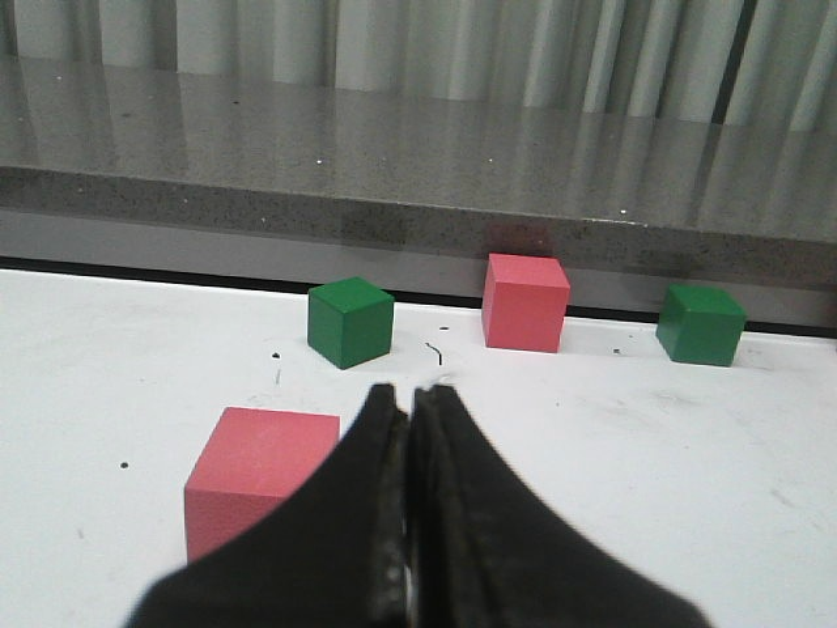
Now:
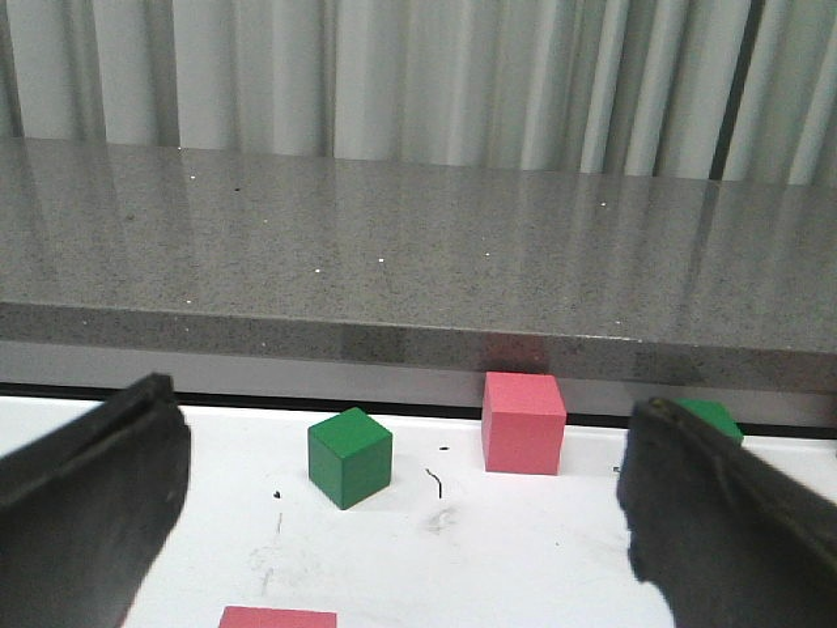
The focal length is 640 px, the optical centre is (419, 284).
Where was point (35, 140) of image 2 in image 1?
[30, 59]
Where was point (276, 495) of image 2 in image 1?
[275, 355]
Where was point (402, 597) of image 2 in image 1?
hidden
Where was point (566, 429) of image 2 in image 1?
[567, 319]
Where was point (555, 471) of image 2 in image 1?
[555, 348]
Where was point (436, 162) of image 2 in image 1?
[437, 97]
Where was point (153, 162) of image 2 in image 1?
[150, 80]
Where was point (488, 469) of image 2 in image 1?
[488, 344]
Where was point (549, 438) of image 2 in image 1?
[552, 313]
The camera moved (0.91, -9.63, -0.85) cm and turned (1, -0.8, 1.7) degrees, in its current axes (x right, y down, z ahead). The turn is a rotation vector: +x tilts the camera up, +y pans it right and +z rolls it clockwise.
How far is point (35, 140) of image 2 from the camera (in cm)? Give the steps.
In image 1: (30, 59)
Lens distortion: small
With the camera's turn undone = (30, 59) rotated by (-1, 0.8, -1.7) degrees = (38, 85)
Disparity in y = 85 - 140 = -55 px
Pixels from centre = 85 - 284 = -199 px
Depth = (focal length * move down - pixels from centre * move ahead) / disparity = (640 * (-9.63) - (-199) * (-0.85)) / (-55) = (-6163.2 - 169.15) / (-55) = -6332.35 / (-55) = 115.1 cm
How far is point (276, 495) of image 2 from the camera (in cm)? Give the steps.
In image 1: (275, 355)
Lens distortion: small
With the camera's turn undone = (275, 355) rotated by (-1, 0.8, -1.7) degrees = (286, 370)
Disparity in y = 370 - 495 = -125 px
Pixels from centre = 370 - 284 = 86 px
Depth = (focal length * move down - pixels from centre * move ahead) / disparity = (640 * (-9.63) - 86 * (-0.85)) / (-125) = (-6163.2 - (-73.1)) / (-125) = -6090.1 / (-125) = 48.7 cm
